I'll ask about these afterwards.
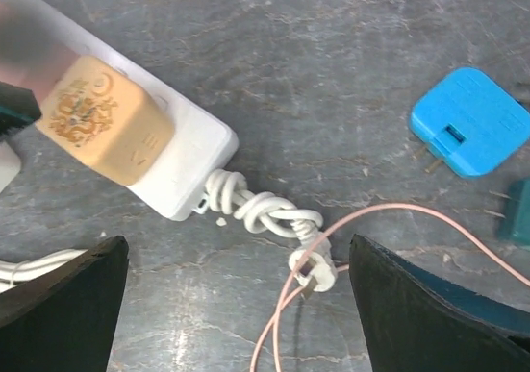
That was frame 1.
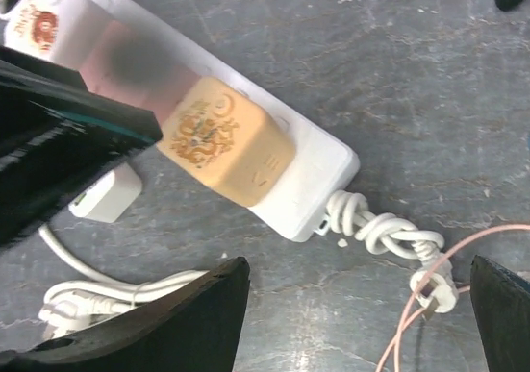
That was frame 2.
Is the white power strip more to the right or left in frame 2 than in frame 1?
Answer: Right.
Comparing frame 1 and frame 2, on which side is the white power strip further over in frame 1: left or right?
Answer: Left.
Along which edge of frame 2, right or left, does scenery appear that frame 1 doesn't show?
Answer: Left.
